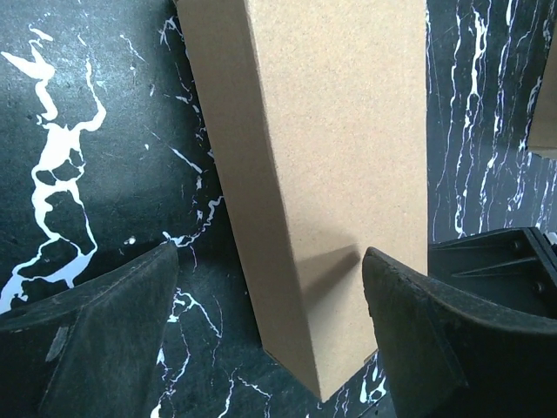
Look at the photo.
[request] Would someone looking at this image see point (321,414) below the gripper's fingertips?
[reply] Yes.
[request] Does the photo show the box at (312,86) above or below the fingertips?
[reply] Above.
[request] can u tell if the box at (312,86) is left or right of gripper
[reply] Right.
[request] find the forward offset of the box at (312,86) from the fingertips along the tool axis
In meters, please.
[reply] 0.025 m.
